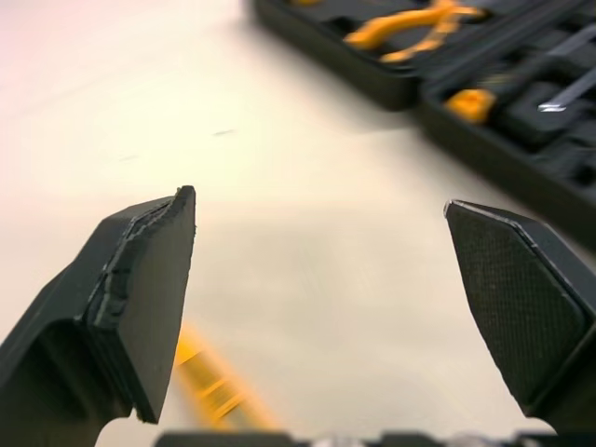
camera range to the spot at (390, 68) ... 21.7 cm
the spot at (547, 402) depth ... 6.4 cm
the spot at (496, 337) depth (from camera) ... 7.8 cm
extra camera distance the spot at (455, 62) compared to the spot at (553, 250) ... 14.9 cm
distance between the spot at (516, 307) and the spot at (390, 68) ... 18.3 cm
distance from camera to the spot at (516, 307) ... 7.0 cm
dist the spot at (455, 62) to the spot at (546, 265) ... 18.9 cm
